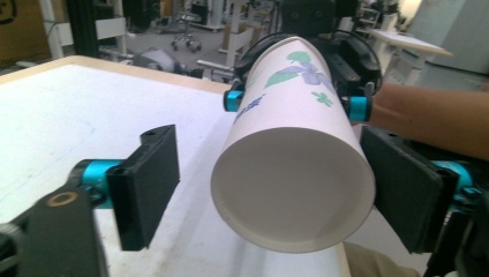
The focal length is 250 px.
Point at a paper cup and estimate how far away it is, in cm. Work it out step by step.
Pixel: (292, 186)
Opposite edges: (211, 184), (350, 124)
Span in pixels = sqrt((350 - 211)**2 + (184 - 124)**2) = 151 px
Physical span ~ 4.9 cm
Depth = focal length * physical span / span in pixels = 250 * 4.9 / 151 = 8.1 cm
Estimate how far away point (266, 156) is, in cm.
7.5
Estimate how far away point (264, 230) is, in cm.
8.5
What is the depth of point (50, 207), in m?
0.06
